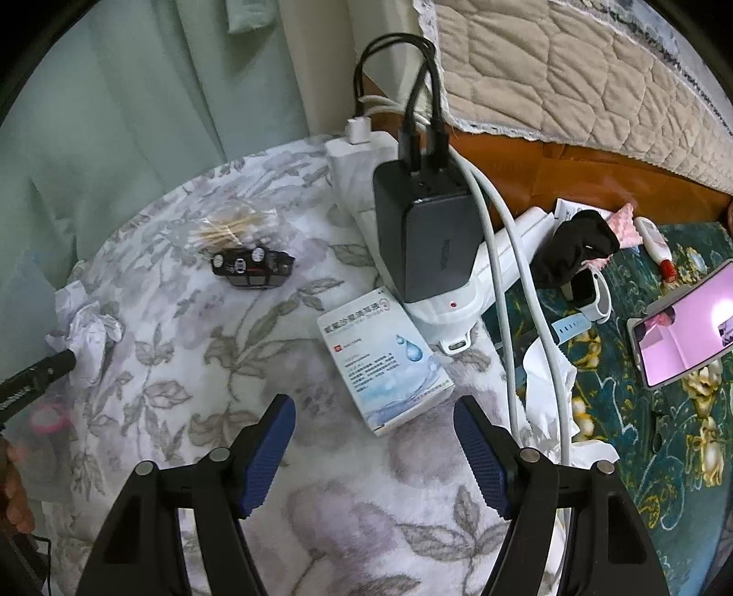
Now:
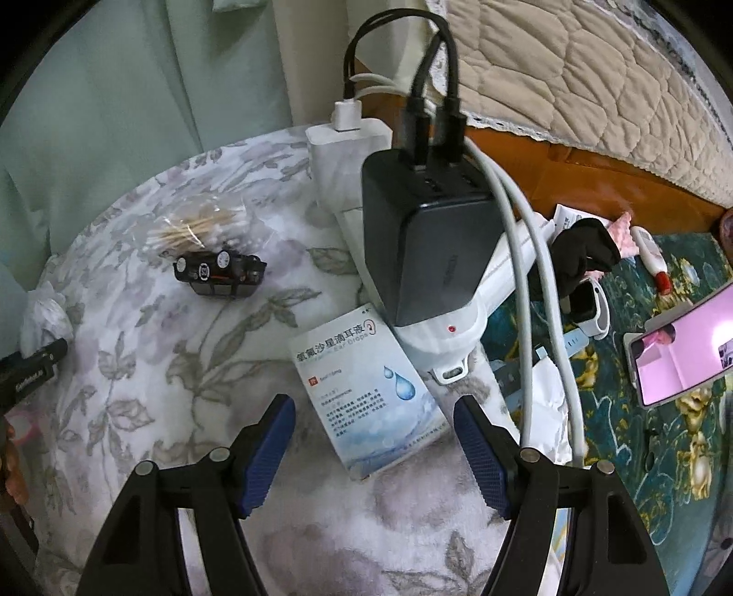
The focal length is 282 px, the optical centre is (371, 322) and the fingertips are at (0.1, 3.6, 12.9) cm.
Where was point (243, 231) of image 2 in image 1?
[274, 230]
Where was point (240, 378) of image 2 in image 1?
[273, 355]
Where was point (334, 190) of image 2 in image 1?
[351, 195]
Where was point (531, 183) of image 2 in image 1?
[529, 180]
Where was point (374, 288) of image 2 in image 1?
[388, 275]
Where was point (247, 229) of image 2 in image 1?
[277, 229]
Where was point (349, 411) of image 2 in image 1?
[367, 371]
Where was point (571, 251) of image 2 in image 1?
[568, 241]
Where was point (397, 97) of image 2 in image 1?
[398, 116]
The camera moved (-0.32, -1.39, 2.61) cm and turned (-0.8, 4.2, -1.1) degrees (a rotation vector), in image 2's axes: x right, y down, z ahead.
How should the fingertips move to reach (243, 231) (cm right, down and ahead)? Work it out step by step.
In image 1: (274, 230)
Lens distortion: too large to triangulate
Depth by eye ≈ 15.4 cm
Right of the camera ≈ -7.9 cm
Down from the camera ≈ -5.6 cm
From the fingertips = (right, down, depth) - fingertips = (-7.9, -5.6, 15.4) - (0.1, 3.6, 12.9) = (-8.0, -9.2, 2.5) cm
Between the fingers? no
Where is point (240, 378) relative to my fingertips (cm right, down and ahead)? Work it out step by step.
In image 1: (273, 355)
Lens distortion: too large to triangulate
Depth by eye ≈ 14.4 cm
Right of the camera ≈ -7.3 cm
Down from the camera ≈ 3.1 cm
From the fingertips = (right, down, depth) - fingertips = (-7.3, 3.1, 14.4) - (0.1, 3.6, 12.9) = (-7.4, -0.5, 1.5) cm
Between the fingers? no
